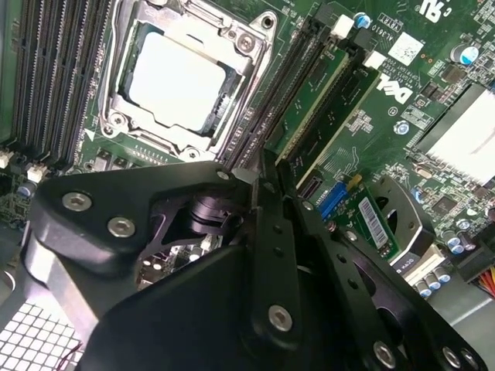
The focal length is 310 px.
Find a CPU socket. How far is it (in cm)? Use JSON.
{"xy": [189, 69], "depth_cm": 15.6}
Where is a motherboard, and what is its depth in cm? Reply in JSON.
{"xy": [363, 92], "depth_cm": 13.4}
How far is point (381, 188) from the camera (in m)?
0.16
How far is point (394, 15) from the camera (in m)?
0.14
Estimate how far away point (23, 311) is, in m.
0.20
